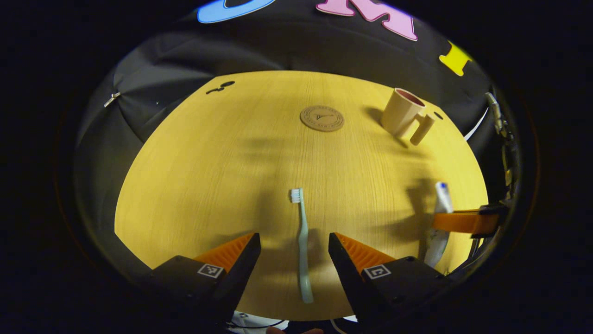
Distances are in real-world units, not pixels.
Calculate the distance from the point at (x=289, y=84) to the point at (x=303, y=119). That's roughly 21.9 centimetres.
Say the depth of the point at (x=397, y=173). About 21.2 centimetres.
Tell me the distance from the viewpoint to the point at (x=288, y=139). Maybe 24.7 centimetres.
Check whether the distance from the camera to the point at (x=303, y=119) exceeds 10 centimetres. yep
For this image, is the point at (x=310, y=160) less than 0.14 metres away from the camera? nope
